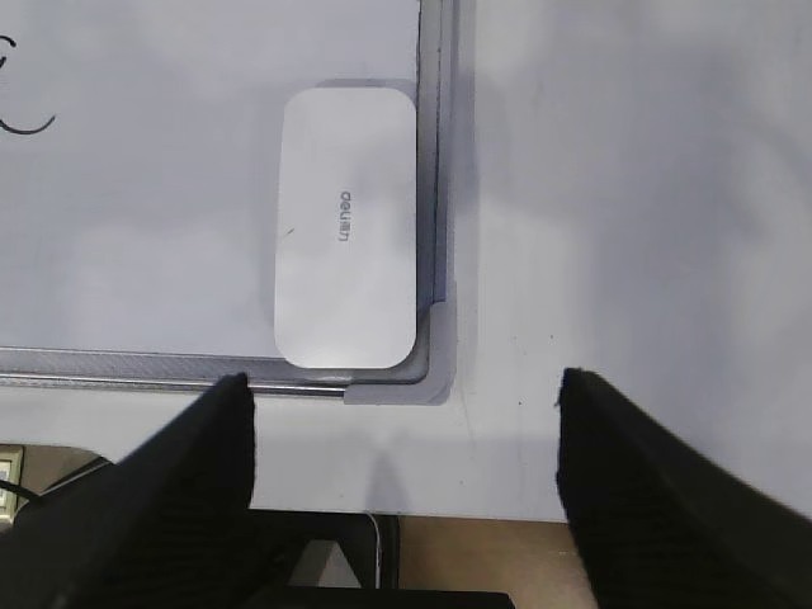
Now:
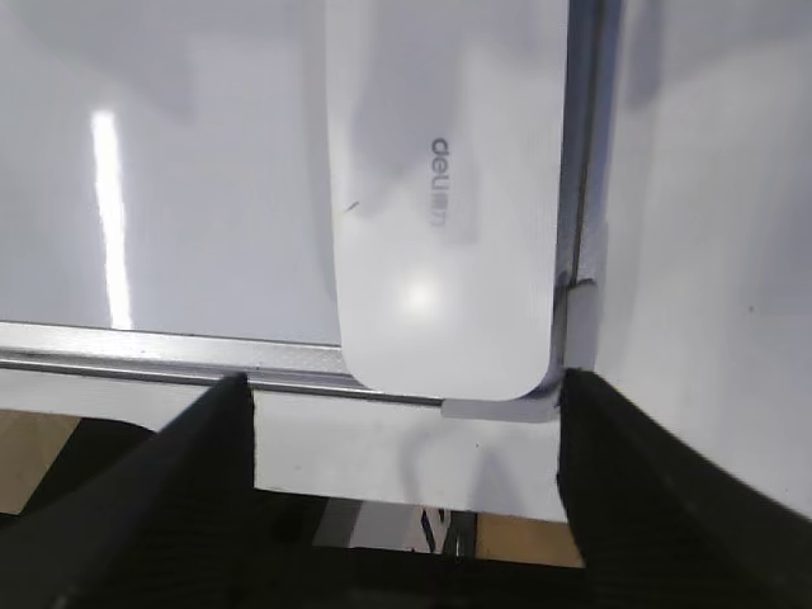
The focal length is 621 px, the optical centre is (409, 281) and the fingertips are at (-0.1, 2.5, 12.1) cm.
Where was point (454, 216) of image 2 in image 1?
[354, 236]
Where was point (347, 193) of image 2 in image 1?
[286, 223]
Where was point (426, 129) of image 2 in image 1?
[336, 186]
